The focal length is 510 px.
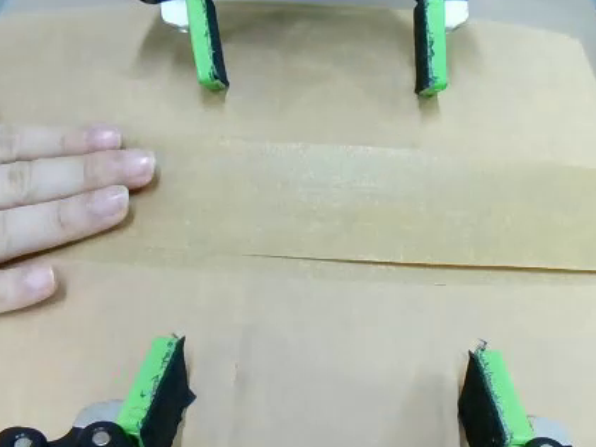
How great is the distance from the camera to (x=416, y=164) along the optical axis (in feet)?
0.639

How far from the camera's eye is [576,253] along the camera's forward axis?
0.569 feet

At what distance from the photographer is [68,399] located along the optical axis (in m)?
0.146

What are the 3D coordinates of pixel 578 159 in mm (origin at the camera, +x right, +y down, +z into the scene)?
(120, -28, 196)

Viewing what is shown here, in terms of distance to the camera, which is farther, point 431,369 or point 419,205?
point 419,205

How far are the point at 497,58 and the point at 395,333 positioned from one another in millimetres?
149

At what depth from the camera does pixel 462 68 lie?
224 mm

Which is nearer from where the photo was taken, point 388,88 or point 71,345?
point 71,345

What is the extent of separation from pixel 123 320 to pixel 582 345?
157mm

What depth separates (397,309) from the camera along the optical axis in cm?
16.5

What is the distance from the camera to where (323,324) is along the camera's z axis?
16.2 cm

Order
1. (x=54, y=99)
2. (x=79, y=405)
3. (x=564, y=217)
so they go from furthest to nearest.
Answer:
(x=54, y=99) → (x=564, y=217) → (x=79, y=405)

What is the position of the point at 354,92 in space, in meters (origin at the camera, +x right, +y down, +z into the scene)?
(0.024, -0.056, 0.216)

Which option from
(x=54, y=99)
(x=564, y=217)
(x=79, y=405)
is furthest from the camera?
(x=54, y=99)

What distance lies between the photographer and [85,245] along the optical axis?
17.8cm

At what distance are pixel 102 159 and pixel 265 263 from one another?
7.4 cm

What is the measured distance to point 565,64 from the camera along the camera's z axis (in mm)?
227

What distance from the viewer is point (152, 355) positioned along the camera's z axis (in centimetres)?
13.3

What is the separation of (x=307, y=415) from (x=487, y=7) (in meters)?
0.399

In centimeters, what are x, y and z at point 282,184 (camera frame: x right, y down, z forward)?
(-0.6, -1.5, 19.1)

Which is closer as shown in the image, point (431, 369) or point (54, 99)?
point (431, 369)

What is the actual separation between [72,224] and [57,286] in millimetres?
23

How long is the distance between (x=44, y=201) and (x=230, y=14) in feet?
0.440
